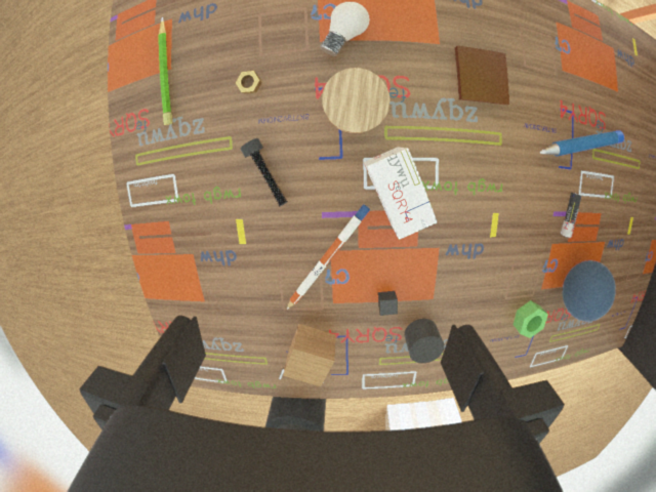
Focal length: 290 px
What is the distance between the camera and the nut at (243, 79) in centimeters? Leave out the unit. 22.0
What is the distance between the camera and the cylinder at (356, 100) in centimeters? Leave out the unit. 19.9
What is the distance between the camera and the pen at (329, 254) in centimeters? Leave out the unit. 27.3
What is the distance between the camera and the box at (401, 191) in centimeters? Leave out the unit. 21.4
What is the distance between the camera and the cube at (387, 302) in centimeters? Leave out the unit. 27.8
What is the distance between the camera and the spot at (238, 345) in centimeters? Leave out the unit. 33.2
Which is the more distant of the bolt at (262, 166) and the spot at (117, 237)? spot at (117, 237)
What's the as-the-crow-flies distance from the bolt at (262, 166) to the nut at (243, 79) in centimeters? Leave out the unit. 8.4
